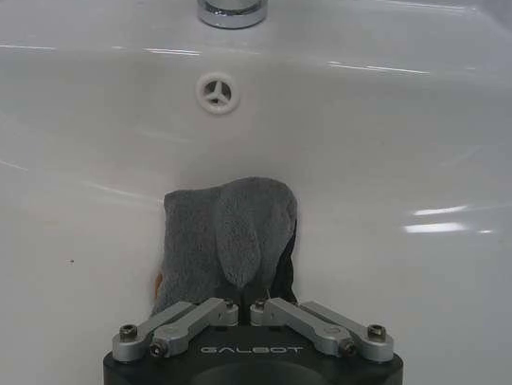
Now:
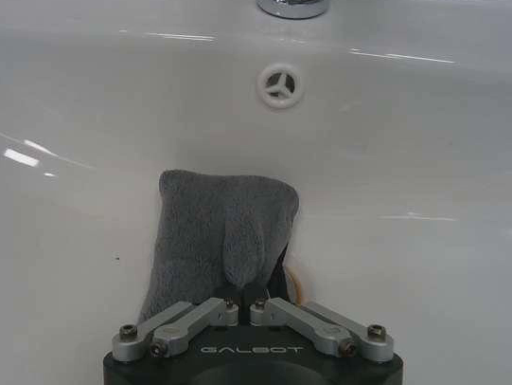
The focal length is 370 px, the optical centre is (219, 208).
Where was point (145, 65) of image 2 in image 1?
[91, 77]
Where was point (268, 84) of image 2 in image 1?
[206, 92]
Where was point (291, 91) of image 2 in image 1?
[229, 98]
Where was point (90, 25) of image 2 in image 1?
[39, 39]
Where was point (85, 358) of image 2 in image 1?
[37, 352]
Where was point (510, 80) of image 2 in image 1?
[428, 83]
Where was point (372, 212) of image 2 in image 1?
[315, 210]
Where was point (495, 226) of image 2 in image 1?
[429, 221]
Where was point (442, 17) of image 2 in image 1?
[373, 24]
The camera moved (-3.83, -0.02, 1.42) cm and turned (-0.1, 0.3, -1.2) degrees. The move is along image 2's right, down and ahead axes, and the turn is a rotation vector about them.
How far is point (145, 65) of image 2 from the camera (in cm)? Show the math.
In image 1: (91, 77)
Lens distortion: small
Without the rotation = (91, 77) rotated by (0.1, -0.3, 1.2) degrees = (92, 73)
Shift in x = 92 − 145 = -53 px
Pixels from centre = 92 − 219 = -127 px
Depth = (focal length × move right − pixels from centre × move ahead) / shift = (370 × (-3.83) − (-127) × 1.42) / (-53) = (-1417.1 − (-180.34)) / (-53) = -1236.76 / (-53) = 23.3 cm
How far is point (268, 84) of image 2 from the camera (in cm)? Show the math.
In image 1: (206, 92)
Lens distortion: small
Without the rotation = (206, 92) rotated by (0.1, -0.3, 1.2) degrees = (206, 91)
Shift in x = 206 − 268 = -62 px
Pixels from centre = 206 − 219 = -13 px
Depth = (focal length × move right − pixels from centre × move ahead) / shift = (370 × (-3.83) − (-13) × 1.42) / (-62) = (-1417.1 − (-18.46)) / (-62) = -1398.64 / (-62) = 22.6 cm
